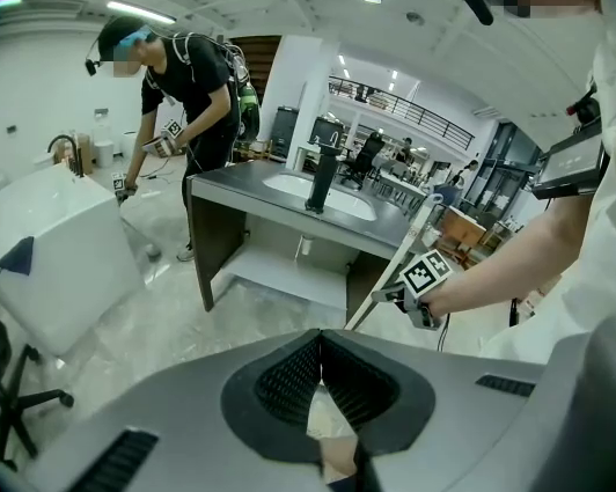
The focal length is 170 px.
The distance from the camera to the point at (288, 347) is 0.08 m.
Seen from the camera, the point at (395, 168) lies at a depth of 2.91 m.
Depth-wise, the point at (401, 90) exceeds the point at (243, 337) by 3.47 m.
